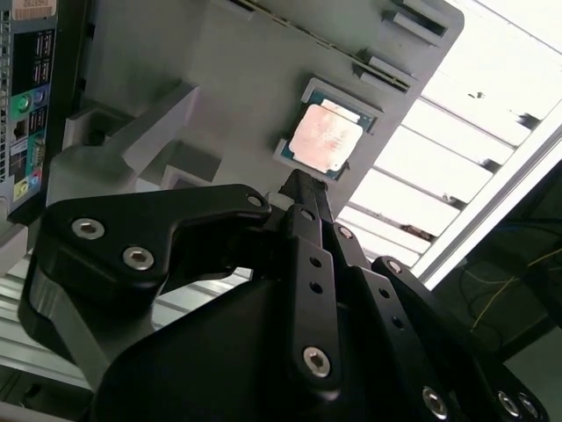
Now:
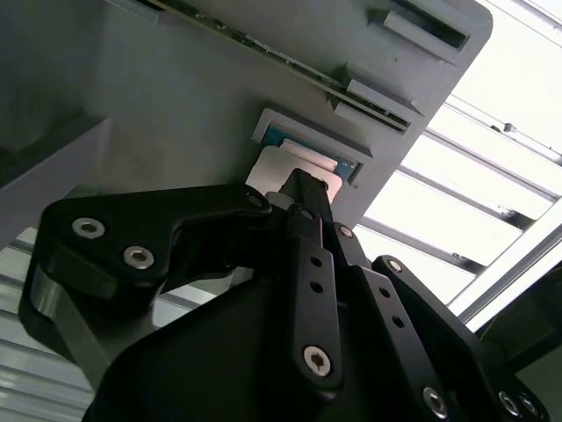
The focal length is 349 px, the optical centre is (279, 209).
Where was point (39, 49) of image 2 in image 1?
[157, 37]
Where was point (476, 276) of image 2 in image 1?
[460, 212]
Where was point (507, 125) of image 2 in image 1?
[479, 93]
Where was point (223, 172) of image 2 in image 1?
[276, 126]
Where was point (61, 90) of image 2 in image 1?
[167, 66]
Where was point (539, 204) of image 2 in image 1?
[504, 152]
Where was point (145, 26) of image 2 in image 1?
[232, 21]
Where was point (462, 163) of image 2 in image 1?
[447, 121]
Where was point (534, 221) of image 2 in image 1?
[501, 166]
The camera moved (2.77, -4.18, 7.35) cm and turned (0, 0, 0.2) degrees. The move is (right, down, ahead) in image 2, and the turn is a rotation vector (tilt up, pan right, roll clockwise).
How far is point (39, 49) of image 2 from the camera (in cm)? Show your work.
Match in image 1: (157, 37)
Lens distortion: small
Without the rotation = (157, 37) rotated by (0, 0, -0.2) degrees = (156, 37)
Parallax in x = 156 - 39 = 117 px
Pixels from centre = 156 - 279 = -123 px
Depth = (focal length · move right - pixels from centre · move ahead) / parallax = (349 · 2.77 - (-123) · 7.35) / 117 = (966.73 - (-904.05)) / 117 = 1870.78 / 117 = 16.0 cm
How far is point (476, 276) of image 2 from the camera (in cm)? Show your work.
Match in image 1: (460, 212)
Lens distortion: small
Without the rotation = (460, 212) rotated by (0, 0, -0.2) degrees = (460, 211)
Parallax in y = 211 - 276 = -65 px
Pixels from centre = 211 - 209 = 2 px
Depth = (focal length · move down - pixels from centre · move ahead) / parallax = (349 · (-4.18) - 2 · 7.35) / (-65) = (-1458.82 - 14.7) / (-65) = -1473.52 / (-65) = 22.7 cm
